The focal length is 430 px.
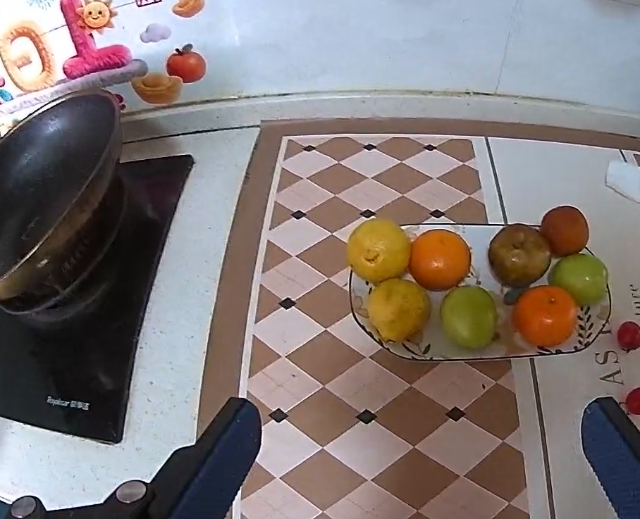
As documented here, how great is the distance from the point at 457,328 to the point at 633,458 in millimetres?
304

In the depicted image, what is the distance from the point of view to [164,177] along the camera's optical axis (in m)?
0.589

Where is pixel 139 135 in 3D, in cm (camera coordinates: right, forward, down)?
(-30.5, 64.9, -20.0)

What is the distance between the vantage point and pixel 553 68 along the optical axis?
497mm

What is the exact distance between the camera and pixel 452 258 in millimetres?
398

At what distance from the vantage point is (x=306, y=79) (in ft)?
1.880

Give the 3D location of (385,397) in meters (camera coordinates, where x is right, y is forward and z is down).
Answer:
(0.058, 0.385, 0.129)

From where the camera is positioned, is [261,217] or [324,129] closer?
[261,217]

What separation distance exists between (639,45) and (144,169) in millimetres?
737

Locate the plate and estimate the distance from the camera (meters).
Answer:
[409, 348], 0.389 meters

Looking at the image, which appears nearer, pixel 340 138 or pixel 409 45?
pixel 409 45

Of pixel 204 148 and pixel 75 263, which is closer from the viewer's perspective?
pixel 75 263

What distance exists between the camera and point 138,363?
0.437 meters

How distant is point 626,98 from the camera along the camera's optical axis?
0.507 m

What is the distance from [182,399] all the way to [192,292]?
123 millimetres

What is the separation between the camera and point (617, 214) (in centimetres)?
46.7

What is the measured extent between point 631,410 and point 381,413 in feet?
0.819

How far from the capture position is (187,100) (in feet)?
2.000
